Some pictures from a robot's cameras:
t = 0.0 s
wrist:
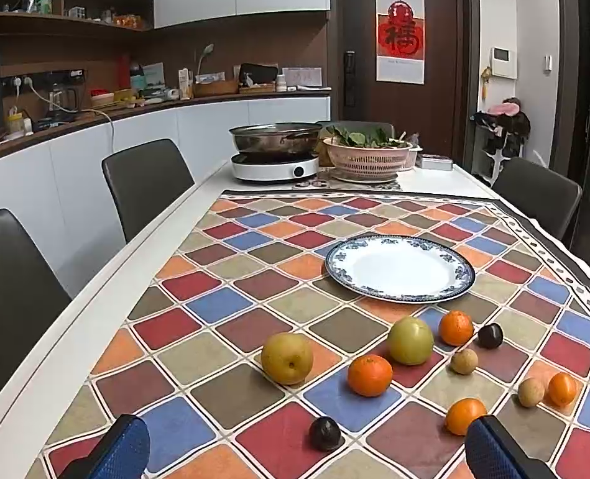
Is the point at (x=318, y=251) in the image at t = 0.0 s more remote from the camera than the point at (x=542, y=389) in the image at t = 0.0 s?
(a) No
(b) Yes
(b) Yes
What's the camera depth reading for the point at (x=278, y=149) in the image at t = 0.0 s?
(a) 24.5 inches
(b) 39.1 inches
(b) 39.1 inches
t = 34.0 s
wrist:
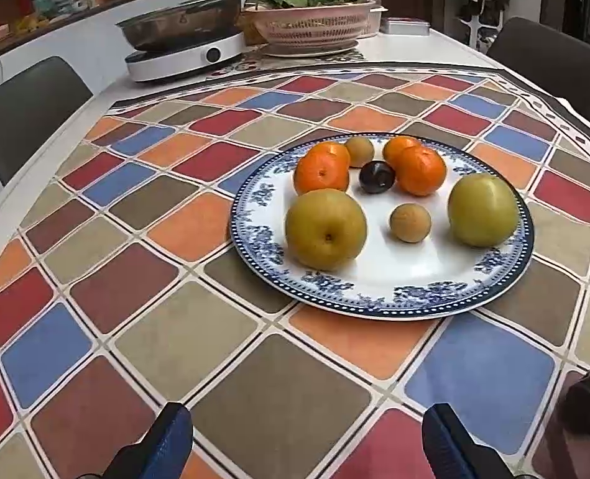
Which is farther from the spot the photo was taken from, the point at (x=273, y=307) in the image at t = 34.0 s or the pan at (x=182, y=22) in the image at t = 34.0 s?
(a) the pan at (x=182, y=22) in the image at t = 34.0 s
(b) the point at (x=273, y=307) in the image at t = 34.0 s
(a) the pan at (x=182, y=22) in the image at t = 34.0 s
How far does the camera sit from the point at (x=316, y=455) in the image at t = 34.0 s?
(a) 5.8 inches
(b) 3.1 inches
(a) 5.8 inches
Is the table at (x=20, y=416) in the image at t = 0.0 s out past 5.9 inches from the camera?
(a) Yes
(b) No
(a) Yes
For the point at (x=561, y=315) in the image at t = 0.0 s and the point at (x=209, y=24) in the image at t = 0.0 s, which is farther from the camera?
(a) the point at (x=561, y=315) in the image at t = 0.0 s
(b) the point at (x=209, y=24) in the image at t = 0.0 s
(b) the point at (x=209, y=24) in the image at t = 0.0 s
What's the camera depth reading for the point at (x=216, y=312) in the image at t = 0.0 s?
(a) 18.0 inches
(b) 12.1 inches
(a) 18.0 inches
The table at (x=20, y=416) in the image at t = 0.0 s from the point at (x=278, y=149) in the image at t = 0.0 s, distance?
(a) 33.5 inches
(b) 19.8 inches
(a) 33.5 inches
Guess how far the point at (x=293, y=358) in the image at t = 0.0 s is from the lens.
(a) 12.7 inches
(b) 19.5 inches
(a) 12.7 inches
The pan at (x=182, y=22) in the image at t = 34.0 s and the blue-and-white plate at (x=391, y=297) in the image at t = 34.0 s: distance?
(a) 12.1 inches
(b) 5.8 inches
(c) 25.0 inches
(c) 25.0 inches
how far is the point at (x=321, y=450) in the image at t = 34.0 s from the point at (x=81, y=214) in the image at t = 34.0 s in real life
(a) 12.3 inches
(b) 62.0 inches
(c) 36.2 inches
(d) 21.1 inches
(a) 12.3 inches
